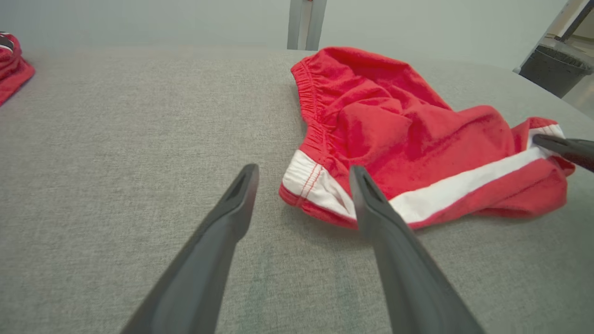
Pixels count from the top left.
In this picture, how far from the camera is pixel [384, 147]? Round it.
about 0.16 metres
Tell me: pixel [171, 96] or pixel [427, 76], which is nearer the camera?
pixel [171, 96]
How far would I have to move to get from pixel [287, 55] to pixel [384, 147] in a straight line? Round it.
about 0.26 metres
